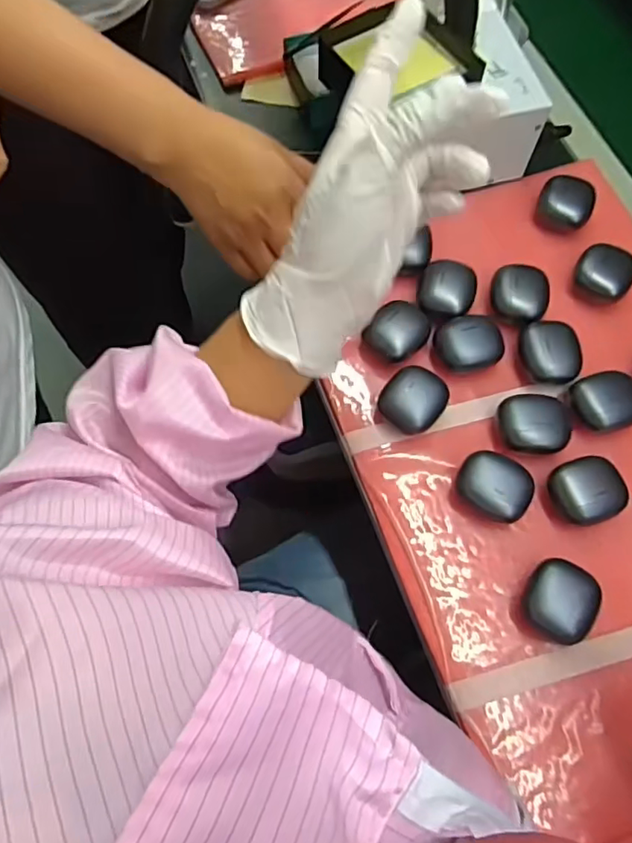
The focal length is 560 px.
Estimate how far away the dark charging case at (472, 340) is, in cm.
49.7
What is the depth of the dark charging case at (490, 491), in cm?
44.5
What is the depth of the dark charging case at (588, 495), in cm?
44.5
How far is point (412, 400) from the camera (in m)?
0.46
